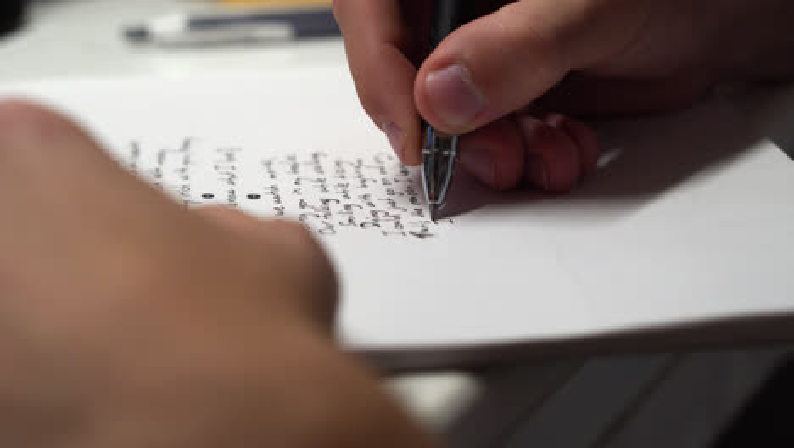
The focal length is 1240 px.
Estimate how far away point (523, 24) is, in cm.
48.5
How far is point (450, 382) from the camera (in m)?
0.39
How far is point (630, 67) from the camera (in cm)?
56.2
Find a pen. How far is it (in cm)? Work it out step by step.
Position in the image: (234, 28)
Endpoints: (124, 33), (335, 22)
Apparent size = √((335 − 124)² + (33 − 22)²) = 211 px
True size ≈ 11.5 cm
Depth = focal length × true size / apparent size = 1240 × 11.5 / 211 = 67.6 cm
